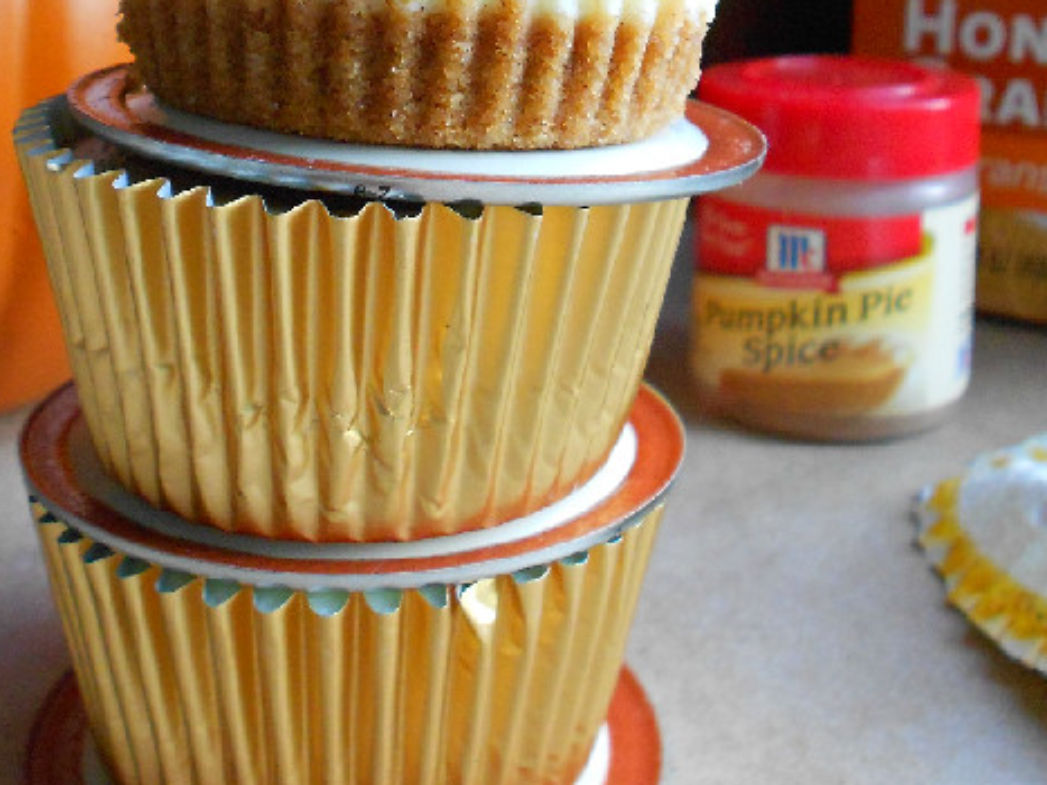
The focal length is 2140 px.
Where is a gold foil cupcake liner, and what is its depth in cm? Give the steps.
Position in the image: (339, 342)
Edges: (57, 297), (640, 377)
Apparent size = √((640 - 57)² + (377 - 297)²) = 588 px
Real size ≈ 6.0 cm
Depth = focal length · real size / apparent size = 2140 · 6.0 / 588 = 21.8 cm
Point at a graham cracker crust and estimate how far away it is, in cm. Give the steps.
Position in the image: (411, 70)
Edges: (133, 52), (693, 84)
Apparent size = √((693 - 133)² + (84 - 52)²) = 561 px
Real size ≈ 5.7 cm
Depth = focal length · real size / apparent size = 2140 · 5.7 / 561 = 21.7 cm
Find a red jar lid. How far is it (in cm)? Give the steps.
Position in the image: (853, 115)
Edges: (698, 93), (978, 131)
Apparent size = √((978 - 698)² + (131 - 93)²) = 283 px
Real size ≈ 4.5 cm
Depth = focal length · real size / apparent size = 2140 · 4.5 / 283 = 34.0 cm
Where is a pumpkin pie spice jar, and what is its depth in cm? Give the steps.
Position in the image: (839, 247)
Edges: (817, 436), (866, 59)
Apparent size = √((866 - 817)² + (436 - 59)²) = 380 px
Real size ≈ 6.1 cm
Depth = focal length · real size / apparent size = 2140 · 6.1 / 380 = 34.4 cm
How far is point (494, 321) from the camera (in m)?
0.219
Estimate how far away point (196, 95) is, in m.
0.226
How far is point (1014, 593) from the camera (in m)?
0.278
